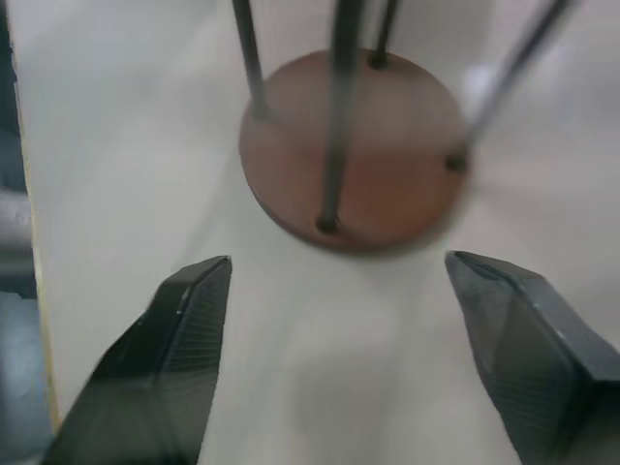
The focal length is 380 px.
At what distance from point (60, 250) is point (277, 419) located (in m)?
0.116

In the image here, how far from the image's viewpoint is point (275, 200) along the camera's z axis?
0.157m

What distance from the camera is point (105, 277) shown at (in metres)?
0.161

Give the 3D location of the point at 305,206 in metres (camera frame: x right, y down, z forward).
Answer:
(0.001, -0.010, 0.155)

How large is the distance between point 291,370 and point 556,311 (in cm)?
9.9

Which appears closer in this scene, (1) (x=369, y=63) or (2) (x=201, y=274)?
(2) (x=201, y=274)

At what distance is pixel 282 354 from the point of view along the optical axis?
5.73 inches

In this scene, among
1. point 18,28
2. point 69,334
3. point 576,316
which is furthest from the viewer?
point 18,28

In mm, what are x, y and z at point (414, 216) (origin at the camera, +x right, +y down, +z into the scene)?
(43, -6, 150)

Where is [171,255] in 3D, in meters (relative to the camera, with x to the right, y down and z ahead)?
(-0.057, 0.010, 0.164)

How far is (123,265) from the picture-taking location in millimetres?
163

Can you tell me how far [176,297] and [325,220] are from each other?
0.281 ft

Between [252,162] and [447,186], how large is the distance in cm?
8.2

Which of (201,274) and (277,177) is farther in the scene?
(277,177)

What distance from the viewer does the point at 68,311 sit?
0.508ft

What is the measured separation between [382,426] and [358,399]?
0.039ft

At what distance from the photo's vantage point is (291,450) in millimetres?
131

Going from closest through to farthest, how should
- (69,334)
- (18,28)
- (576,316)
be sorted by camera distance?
(576,316)
(69,334)
(18,28)

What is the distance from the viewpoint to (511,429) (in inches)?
2.85

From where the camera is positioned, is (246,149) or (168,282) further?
(246,149)

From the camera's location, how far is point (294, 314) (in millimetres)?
154

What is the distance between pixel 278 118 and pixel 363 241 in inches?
2.75

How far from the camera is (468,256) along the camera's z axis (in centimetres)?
9.4
